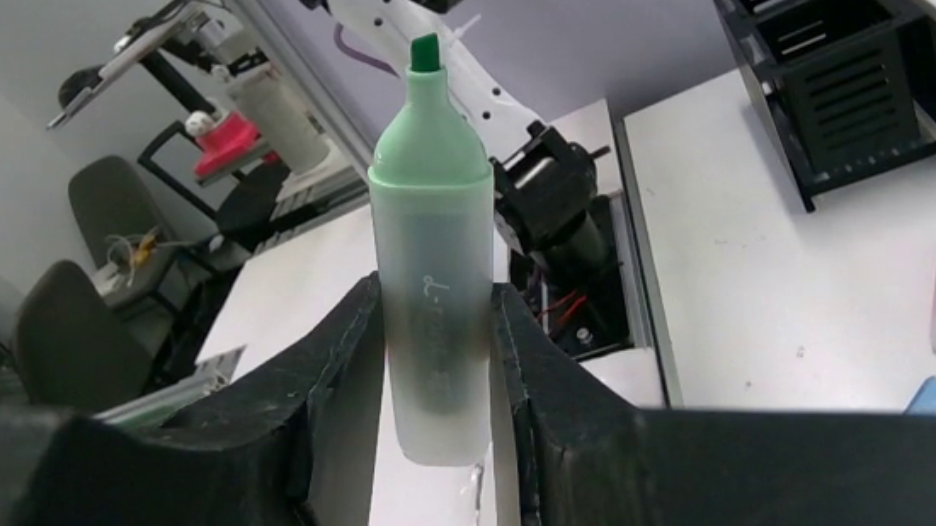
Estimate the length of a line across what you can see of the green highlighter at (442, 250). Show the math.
Physical size ≈ 2.3 cm
Edge pixels: (376, 250), (492, 250)
Size in the image = 492 - 376 = 116 px
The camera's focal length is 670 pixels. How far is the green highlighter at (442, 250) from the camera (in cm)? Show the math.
Distance = focal length × physical size / size in the image = 670 × 2.3 / 116 = 13.3 cm
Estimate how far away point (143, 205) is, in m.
2.65
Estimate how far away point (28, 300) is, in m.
1.62
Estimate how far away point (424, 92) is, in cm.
11.9
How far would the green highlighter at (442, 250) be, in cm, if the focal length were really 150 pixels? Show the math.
Distance = focal length × physical size / size in the image = 150 × 2.3 / 116 = 3.0 cm
